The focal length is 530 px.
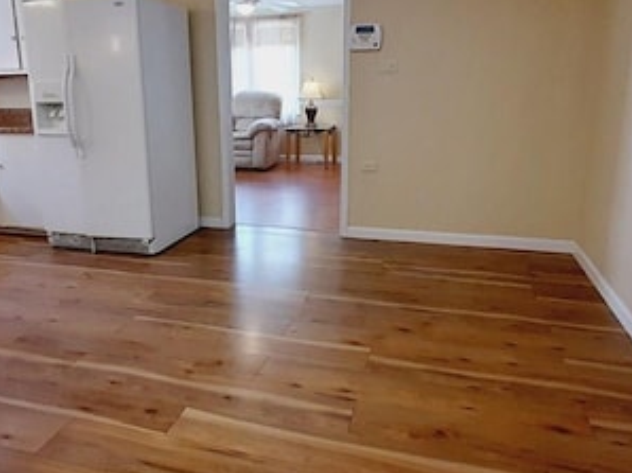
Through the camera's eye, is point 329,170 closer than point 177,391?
No

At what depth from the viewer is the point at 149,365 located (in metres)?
2.43

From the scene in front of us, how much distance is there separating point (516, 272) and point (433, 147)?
1049 millimetres

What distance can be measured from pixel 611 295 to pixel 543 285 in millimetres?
380

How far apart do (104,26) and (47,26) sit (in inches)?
17.9

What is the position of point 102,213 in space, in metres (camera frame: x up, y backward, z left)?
(0.19, -3.83, 1.60)

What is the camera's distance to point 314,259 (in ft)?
12.4

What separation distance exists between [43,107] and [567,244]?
390cm

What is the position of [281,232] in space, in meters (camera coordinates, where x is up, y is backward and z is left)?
(0.07, -4.41, 0.31)

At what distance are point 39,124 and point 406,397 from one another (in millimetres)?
3228

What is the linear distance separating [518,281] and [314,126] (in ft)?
15.7

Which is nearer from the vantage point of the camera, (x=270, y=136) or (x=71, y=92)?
(x=71, y=92)

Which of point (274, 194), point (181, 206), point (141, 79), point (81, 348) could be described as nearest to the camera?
point (81, 348)

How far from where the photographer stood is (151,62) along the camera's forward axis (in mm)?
3564

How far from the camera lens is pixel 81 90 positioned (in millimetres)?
3543

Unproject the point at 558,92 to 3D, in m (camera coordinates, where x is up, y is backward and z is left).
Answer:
(1.00, -3.64, -1.62)

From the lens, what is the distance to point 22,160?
405cm

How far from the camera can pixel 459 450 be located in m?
1.97

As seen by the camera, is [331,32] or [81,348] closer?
[81,348]

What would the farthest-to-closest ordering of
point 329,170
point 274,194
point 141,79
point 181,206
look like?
1. point 329,170
2. point 274,194
3. point 181,206
4. point 141,79

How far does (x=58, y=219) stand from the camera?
4.03 meters

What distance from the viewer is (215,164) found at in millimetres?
4445

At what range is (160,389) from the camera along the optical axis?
89.0 inches
